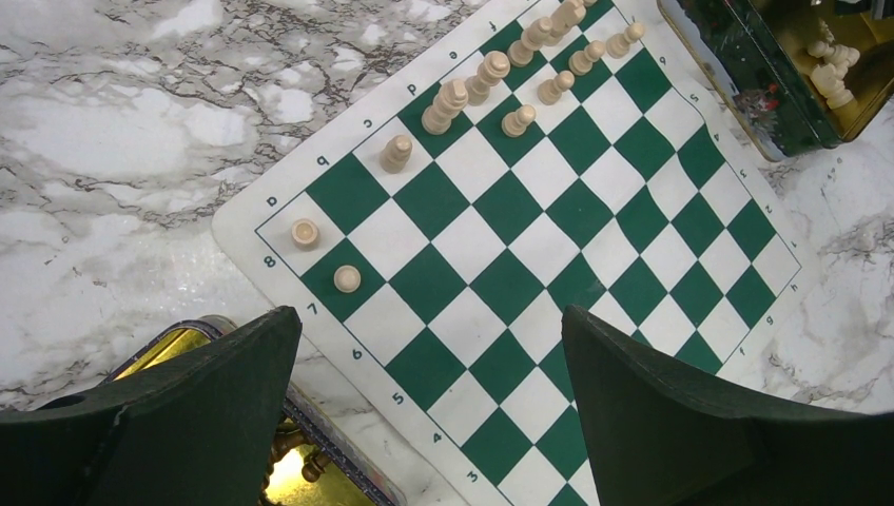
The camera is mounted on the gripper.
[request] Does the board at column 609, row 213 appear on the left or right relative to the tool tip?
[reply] right
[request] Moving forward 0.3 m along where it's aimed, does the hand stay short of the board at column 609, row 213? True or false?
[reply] false
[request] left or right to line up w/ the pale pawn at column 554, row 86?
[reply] right
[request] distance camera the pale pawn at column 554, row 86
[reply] ~0.30 m
